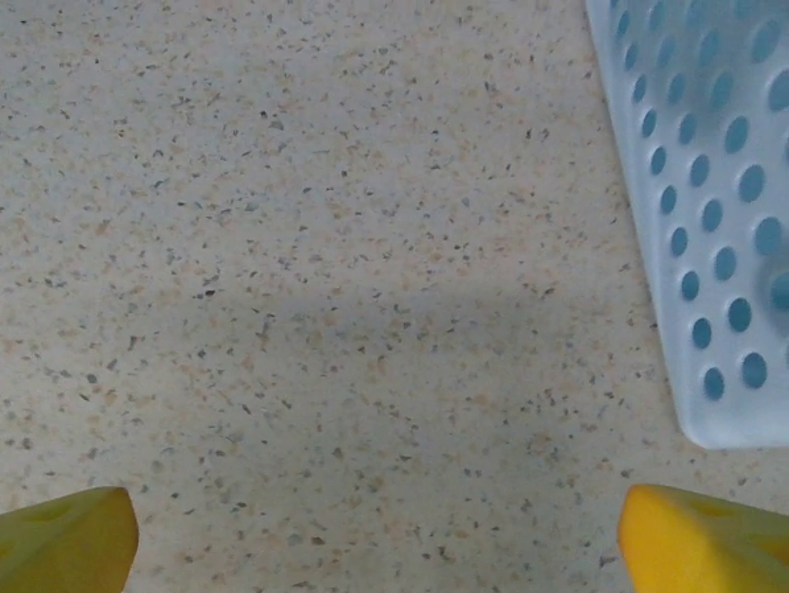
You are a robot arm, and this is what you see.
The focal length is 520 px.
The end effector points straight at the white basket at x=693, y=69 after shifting 9.2 centimeters right and 7.2 centimeters up.
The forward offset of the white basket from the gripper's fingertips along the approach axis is 9.7 centimeters.
